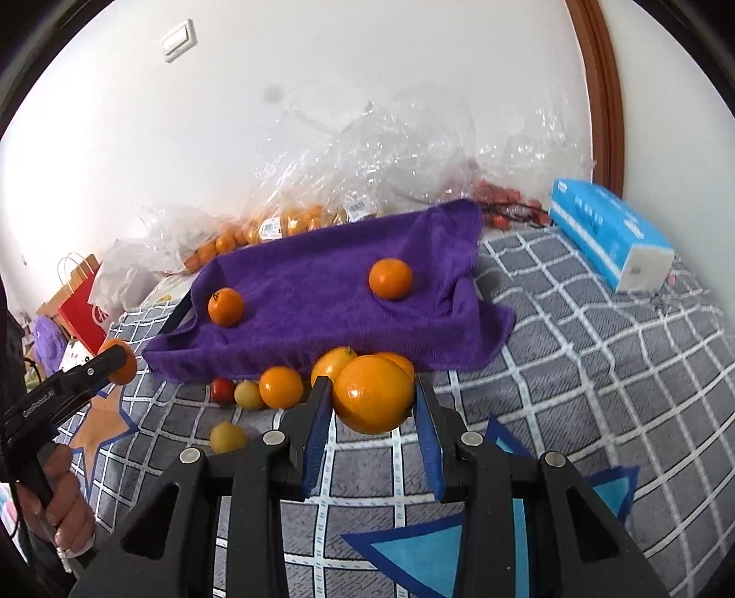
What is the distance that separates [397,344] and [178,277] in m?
0.51

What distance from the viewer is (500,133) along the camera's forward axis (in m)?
0.39

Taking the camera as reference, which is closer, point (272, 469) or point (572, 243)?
point (272, 469)

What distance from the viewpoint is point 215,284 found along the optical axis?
35.3 cm

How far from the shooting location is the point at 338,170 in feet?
1.34

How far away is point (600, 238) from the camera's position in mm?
204

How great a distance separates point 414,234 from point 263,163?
0.993 feet

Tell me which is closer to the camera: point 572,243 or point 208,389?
point 208,389

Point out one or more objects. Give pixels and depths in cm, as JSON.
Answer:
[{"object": "blue tissue pack", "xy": [606, 230], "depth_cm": 19.3}]

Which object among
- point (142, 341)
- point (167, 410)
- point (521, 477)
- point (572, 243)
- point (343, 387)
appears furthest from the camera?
point (142, 341)

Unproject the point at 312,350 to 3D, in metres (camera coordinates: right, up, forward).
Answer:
(-0.043, -0.026, 0.198)

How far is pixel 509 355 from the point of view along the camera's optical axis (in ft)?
0.62

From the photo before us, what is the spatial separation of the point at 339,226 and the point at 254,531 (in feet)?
1.14

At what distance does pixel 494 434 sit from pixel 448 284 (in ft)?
0.40

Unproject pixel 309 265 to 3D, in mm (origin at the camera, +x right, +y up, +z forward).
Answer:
(-81, 62, 354)

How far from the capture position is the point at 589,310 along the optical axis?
0.18 meters

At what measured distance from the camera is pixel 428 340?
18.6 cm

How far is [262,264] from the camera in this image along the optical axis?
1.218ft
